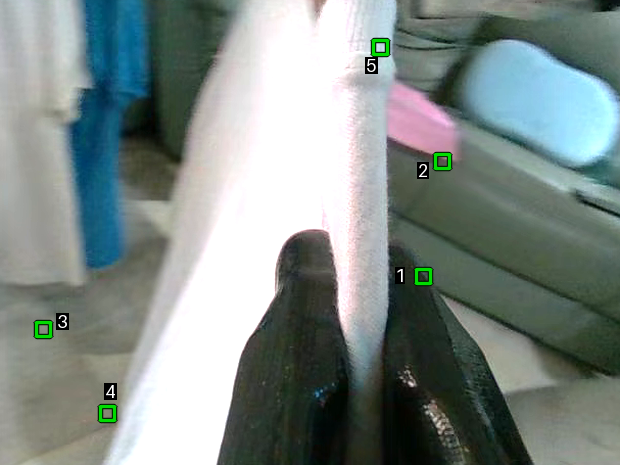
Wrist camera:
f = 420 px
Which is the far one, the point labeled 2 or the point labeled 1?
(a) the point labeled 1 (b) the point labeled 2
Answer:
b
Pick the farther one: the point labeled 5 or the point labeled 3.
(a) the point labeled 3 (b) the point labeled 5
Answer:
a
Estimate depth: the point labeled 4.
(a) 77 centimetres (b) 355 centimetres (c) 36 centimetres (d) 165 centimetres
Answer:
a
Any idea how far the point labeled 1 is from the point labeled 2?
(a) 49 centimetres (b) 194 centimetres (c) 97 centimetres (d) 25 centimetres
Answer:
c
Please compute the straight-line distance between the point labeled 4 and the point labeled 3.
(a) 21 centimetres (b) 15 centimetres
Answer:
a
